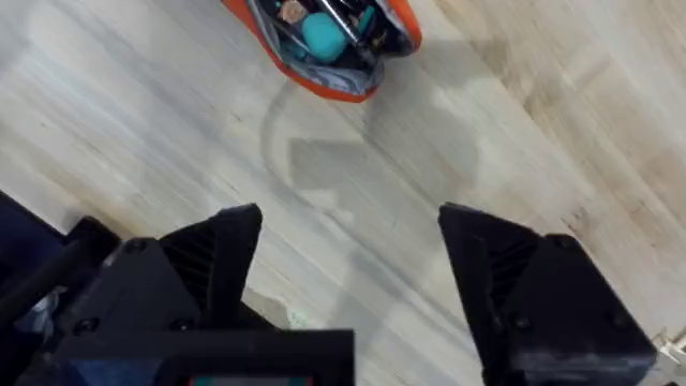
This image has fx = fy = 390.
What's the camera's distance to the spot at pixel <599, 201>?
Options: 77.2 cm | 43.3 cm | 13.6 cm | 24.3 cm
43.3 cm
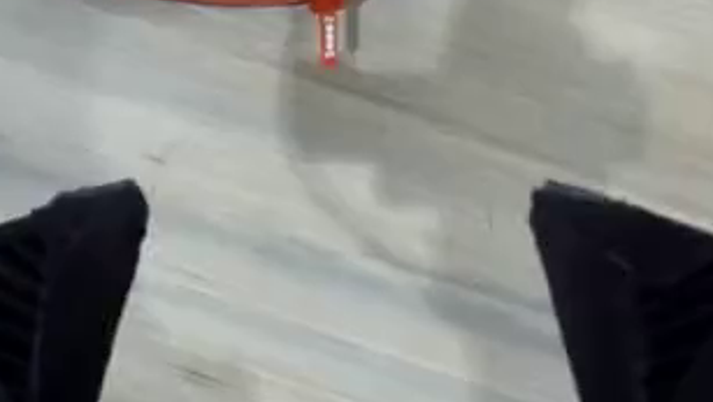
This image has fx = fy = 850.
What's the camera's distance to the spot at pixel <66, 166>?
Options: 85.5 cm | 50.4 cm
50.4 cm
